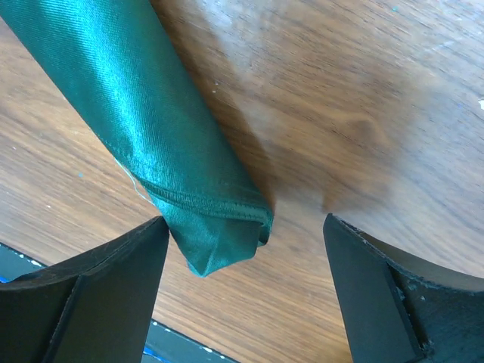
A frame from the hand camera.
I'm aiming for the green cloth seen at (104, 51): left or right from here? left
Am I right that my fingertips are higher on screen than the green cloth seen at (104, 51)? no
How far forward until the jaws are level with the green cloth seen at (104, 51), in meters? 0.015
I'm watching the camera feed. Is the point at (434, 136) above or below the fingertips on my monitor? above
